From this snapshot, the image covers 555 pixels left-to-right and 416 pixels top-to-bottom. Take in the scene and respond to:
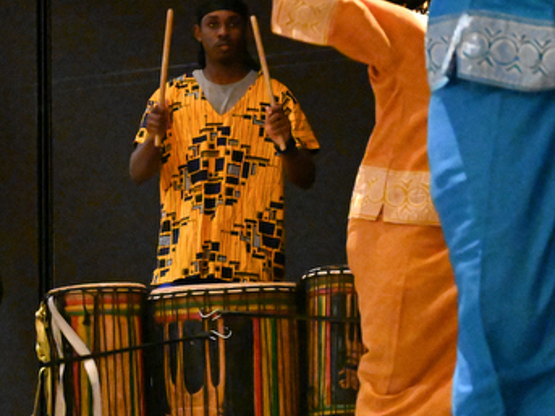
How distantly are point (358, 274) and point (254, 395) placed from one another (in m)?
2.00

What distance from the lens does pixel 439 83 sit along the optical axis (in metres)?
5.04

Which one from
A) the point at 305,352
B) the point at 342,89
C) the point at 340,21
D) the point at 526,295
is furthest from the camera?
the point at 342,89

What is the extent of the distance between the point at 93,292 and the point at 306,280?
73 cm

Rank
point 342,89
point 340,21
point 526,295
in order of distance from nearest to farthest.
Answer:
point 526,295
point 340,21
point 342,89

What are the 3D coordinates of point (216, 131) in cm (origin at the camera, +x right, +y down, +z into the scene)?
(-19, -23, 965)

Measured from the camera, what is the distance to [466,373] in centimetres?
472

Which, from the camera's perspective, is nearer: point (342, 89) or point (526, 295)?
point (526, 295)

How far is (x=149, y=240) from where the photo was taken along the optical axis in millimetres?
12419

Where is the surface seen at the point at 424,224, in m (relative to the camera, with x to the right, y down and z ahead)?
(0.33, 0.04, 7.10)

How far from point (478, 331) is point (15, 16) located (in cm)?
886

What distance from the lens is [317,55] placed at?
459 inches

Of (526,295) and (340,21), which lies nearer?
(526,295)

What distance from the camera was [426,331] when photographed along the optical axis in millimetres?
7072

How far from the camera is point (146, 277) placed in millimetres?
12348

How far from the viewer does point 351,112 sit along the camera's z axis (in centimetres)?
1143

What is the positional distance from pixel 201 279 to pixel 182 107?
0.55 m

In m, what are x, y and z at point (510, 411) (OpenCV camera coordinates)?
(0.34, 0.30, 4.70)

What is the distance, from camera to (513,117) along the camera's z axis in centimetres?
487

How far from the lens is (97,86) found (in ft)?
42.0

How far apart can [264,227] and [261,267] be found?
0.40ft

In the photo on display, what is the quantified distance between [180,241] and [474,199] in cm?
493

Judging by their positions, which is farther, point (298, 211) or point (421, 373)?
point (298, 211)
